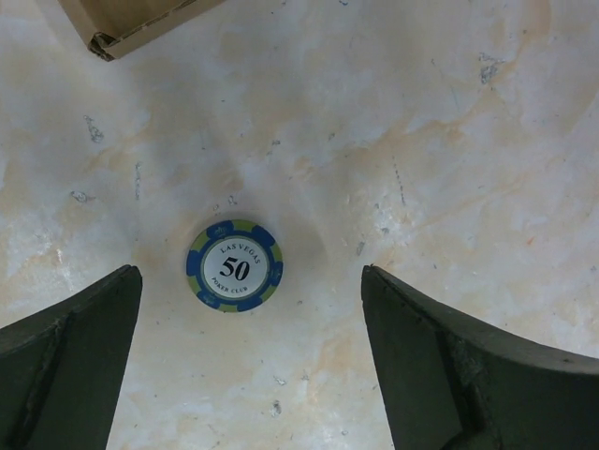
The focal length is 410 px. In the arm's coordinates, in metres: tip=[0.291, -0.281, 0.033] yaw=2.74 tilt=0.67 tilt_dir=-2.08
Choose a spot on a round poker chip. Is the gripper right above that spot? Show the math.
Round poker chip: pixel (233, 262)
Going straight down, the gripper lands at: (246, 263)
Gap right in the picture ~ -0.005 m
Gap up in the picture ~ 0.000 m
Picture right, in the arm's axes = (cos(yaw), sin(yaw)) = (cos(2.74), sin(2.74)) = (-0.920, 0.391)
Picture up, in the arm's axes = (-sin(yaw), cos(yaw)) = (-0.391, -0.920)
Move = gap right * picture right + gap up * picture up = -0.005 * (-0.920, 0.391) + 0.000 * (-0.391, -0.920) = (0.005, -0.002) m
New position = tip + move = (0.291, -0.281) + (0.005, -0.002) = (0.296, -0.283) m
Distance to move = sqrt(0.005**2 + (-0.002)**2) = 0.005 m
Lined up (within 0.02 m)? 0.005 < 0.02, so yes
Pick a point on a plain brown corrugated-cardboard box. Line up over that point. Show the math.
Plain brown corrugated-cardboard box: pixel (118, 23)
Going straight down, the gripper lands at: (246, 263)
Gap right in the picture ~ -0.045 m
Gap up in the picture ~ 0.088 m
Picture right, in the arm's axes = (cos(yaw), sin(yaw)) = (cos(2.74), sin(2.74)) = (-0.920, 0.391)
Picture up, in the arm's axes = (-sin(yaw), cos(yaw)) = (-0.391, -0.920)
Move = gap right * picture right + gap up * picture up = -0.045 * (-0.920, 0.391) + 0.088 * (-0.391, -0.920) = (0.007, -0.099) m
New position = tip + move = (0.291, -0.281) + (0.007, -0.099) = (0.298, -0.380) m
Distance to move = sqrt(0.007**2 + (-0.099)**2) = 0.099 m
Lined up before the move (within 0.02 m)? 0.099 >= 0.02, so no
